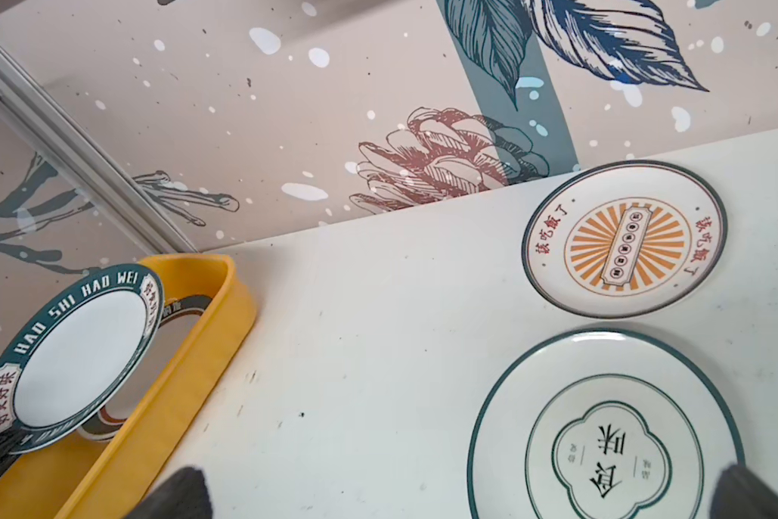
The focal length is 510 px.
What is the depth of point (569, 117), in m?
0.554
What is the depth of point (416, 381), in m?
0.459
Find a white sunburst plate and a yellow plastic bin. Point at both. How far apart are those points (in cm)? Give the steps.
White sunburst plate: at (623, 242), depth ≈ 46.9 cm
Yellow plastic bin: at (94, 473), depth ≈ 44.0 cm
Difference in the image plane ≈ 50.3 cm
Depth difference = 46.9 − 44.0 = 2.9 cm
Straight-line distance = √(difference in the image plane² + depth difference²) = √(50.3² + 2.9²) = 50.4 cm
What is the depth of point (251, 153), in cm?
67.0
